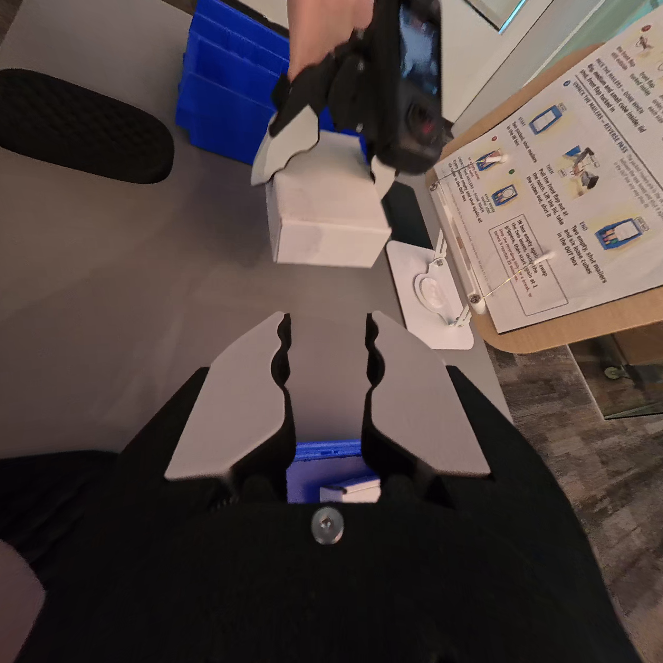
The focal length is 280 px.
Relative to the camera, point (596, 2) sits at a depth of 79.0 inches.
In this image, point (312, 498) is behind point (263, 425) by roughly 9.1 inches.
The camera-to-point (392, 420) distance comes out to 2.9 inches.
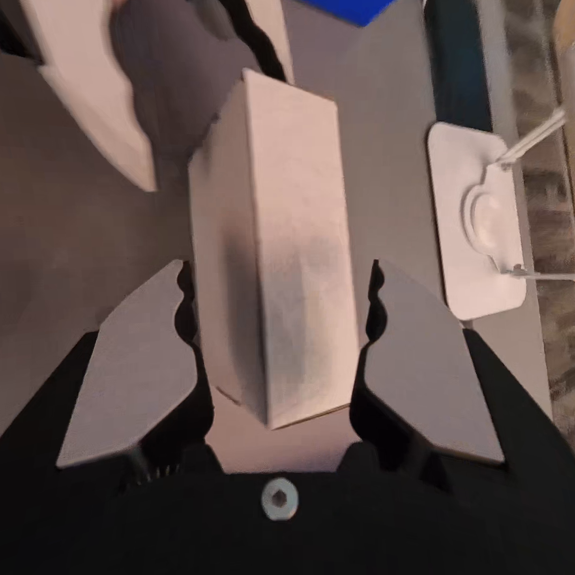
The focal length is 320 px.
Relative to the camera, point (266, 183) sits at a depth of 5.3 inches.
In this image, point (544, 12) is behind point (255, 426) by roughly 76.9 inches.
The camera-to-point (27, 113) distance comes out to 7.2 inches.
